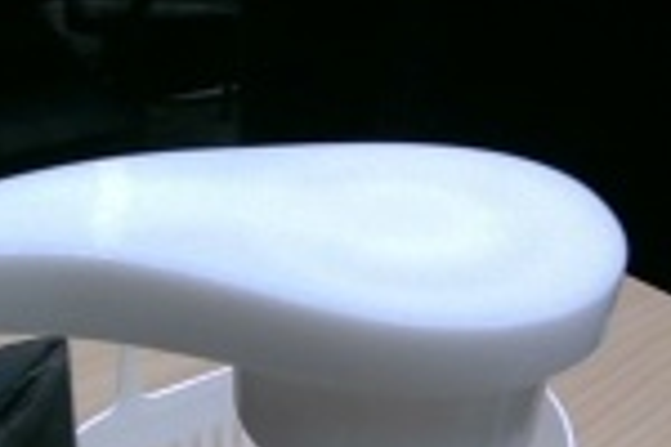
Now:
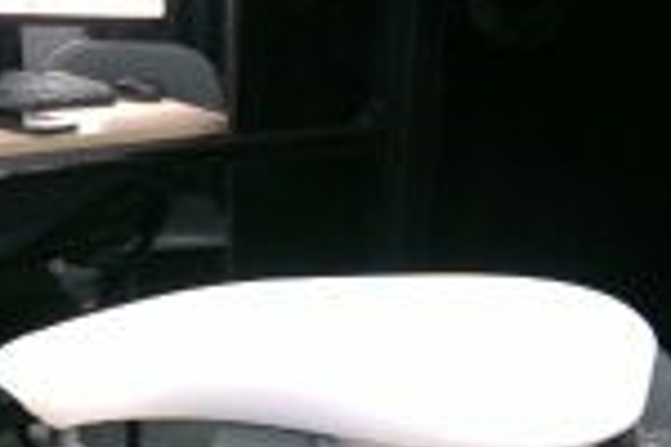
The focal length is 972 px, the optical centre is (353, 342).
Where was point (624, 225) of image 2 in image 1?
out of view
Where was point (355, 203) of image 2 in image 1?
out of view
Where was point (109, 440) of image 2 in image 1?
hidden
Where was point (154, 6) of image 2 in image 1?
out of view
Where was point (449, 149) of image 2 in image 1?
out of view
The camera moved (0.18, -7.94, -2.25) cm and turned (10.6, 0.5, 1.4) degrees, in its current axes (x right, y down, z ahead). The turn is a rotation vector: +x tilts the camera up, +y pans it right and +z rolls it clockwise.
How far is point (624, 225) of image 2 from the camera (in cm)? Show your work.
Match in image 1: out of view, so can't triangulate
Depth by eye ≈ 136.6 cm
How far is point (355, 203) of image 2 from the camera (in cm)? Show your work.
Match in image 1: out of view, so can't triangulate
Depth by eye ≈ 161.1 cm
